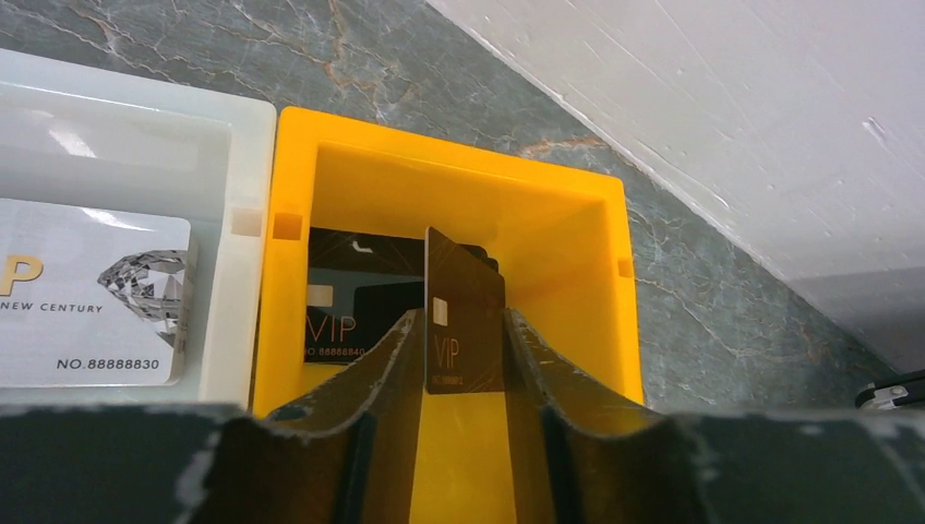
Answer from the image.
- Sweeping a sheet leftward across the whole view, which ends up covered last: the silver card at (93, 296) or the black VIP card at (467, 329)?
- the silver card
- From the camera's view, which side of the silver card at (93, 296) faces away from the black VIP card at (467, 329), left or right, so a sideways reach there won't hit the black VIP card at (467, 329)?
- left
